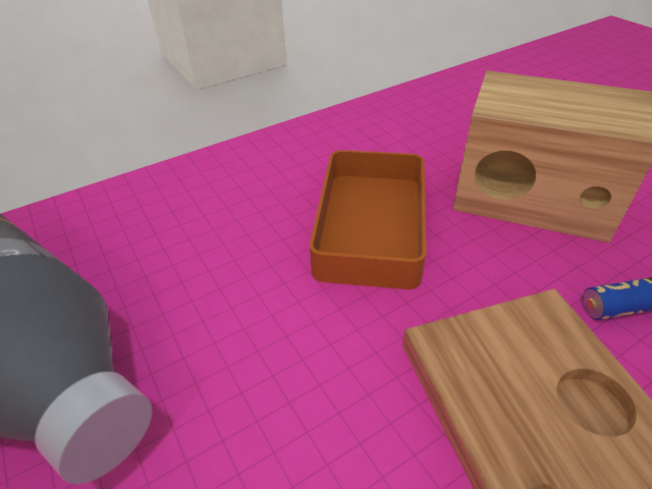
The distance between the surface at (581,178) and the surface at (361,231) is 4 inches.
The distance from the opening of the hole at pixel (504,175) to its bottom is 1 inch.
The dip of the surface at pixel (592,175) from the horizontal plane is 90°.
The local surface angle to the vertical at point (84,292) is 24°.
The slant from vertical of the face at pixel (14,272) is 66°.
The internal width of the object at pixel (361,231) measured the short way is 2 inches.
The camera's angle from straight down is 46°.
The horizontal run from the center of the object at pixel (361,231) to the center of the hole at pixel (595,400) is 5 inches.
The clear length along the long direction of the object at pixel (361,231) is 3 inches.
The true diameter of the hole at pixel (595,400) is 1 inch.
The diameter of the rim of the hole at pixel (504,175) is 1 inch.
